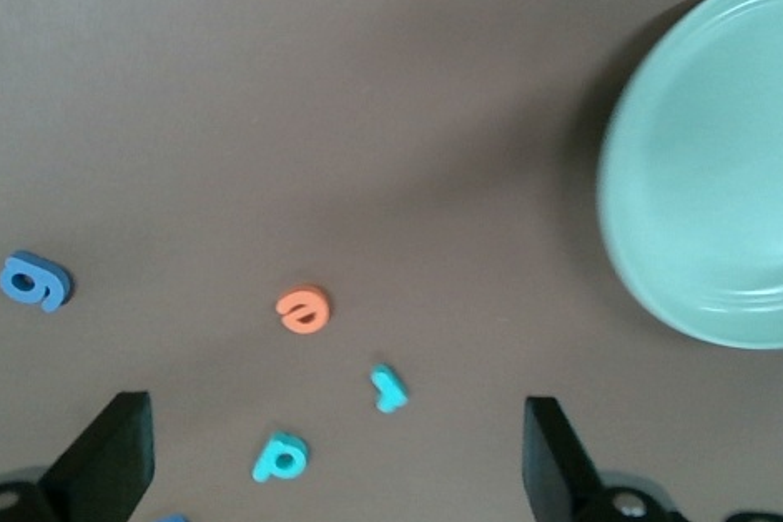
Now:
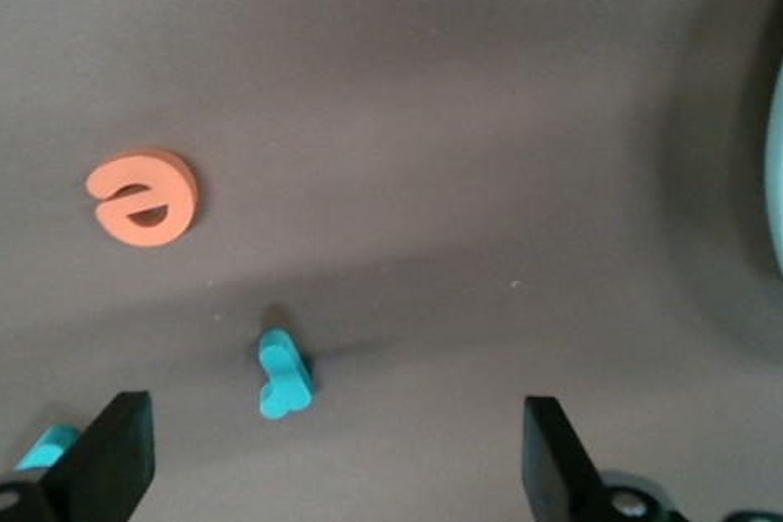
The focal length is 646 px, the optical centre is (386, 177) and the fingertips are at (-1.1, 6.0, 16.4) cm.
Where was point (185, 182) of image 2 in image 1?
[322, 299]
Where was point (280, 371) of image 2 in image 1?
[385, 385]
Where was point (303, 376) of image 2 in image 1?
[399, 387]
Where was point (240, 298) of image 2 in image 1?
[358, 350]
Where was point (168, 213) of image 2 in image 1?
[316, 315]
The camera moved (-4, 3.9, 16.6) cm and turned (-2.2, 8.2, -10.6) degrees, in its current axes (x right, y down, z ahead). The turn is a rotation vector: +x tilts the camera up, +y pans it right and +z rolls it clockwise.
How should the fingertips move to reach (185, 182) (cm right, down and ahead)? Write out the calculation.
Match in image 1: (322, 299)
Lens distortion: small
With the camera's turn undone = (322, 299) rotated by (2.2, -8.2, 10.6) degrees = (208, 254)
Shift in y = 254 − 182 = 72 px
Pixels from centre = 254 − 177 = 77 px
Depth = (focal length × move down − pixels from centre × move ahead) ÷ shift = (646 × 3.9 − 77 × 16.6) ÷ 72 = (2519.4 − 1278.2) ÷ 72 = 1241.2 ÷ 72 = 17.2 cm
Right of the camera = (x − centre x) × depth ÷ focal length = (185 − 386) × 17.2 ÷ 646 = -5.4 cm
Down from the camera = (y − centre y) × depth ÷ focal length = (182 − 177) × 17.2 ÷ 646 = 0.1 cm
Offset = (right, down, depth) − fingertips = (-5.4, 0.1, 17.2) − (-1.1, 6.0, 16.4) = (-4.3, -5.9, 0.8) cm
Would the fingertips close on that exact spot? no
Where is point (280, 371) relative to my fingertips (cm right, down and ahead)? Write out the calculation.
Match in image 1: (385, 385)
Lens distortion: small
With the camera's turn undone = (385, 385) rotated by (2.2, -8.2, 10.6) degrees = (257, 349)
Shift in x = 257 − 280 = -23 px
Pixels from centre = 257 − 386 = -129 px
Depth = (focal length × move right − pixels from centre × move ahead) ÷ shift = (646 × (-4) − (-129) × 16.6) ÷ (-23) = (-2584 − (-2141.4)) ÷ (-23) = -442.6 ÷ (-23) = 19.2 cm
Right of the camera = (x − centre x) × depth ÷ focal length = (280 − 386) × 19.2 ÷ 646 = -3.2 cm
Down from the camera = (y − centre y) × depth ÷ focal length = (371 − 177) × 19.2 ÷ 646 = 5.8 cm
Offset = (right, down, depth) − fingertips = (-3.2, 5.8, 19.2) − (-1.1, 6.0, 16.4) = (-2.1, -0.2, 2.8) cm
Would the fingertips close on that exact spot? no
